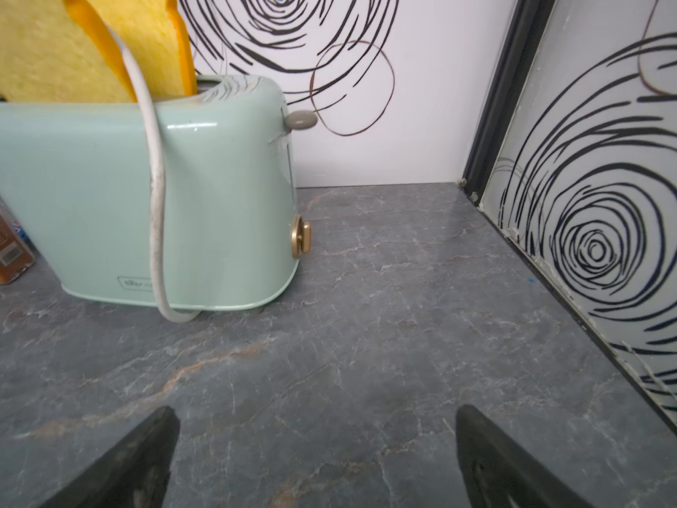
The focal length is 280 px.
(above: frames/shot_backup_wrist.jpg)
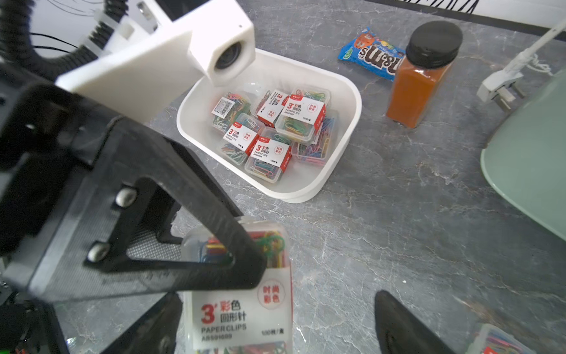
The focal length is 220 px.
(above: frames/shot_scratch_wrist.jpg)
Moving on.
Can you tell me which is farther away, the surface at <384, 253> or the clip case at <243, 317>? the surface at <384, 253>
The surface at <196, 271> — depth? 9.0 cm
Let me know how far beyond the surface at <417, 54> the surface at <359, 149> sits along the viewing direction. 8.9 cm
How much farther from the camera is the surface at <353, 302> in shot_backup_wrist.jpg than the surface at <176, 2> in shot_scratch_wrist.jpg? 17.8 cm
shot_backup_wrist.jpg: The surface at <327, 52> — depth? 39.2 cm
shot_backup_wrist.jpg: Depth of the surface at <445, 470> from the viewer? 17.7 cm
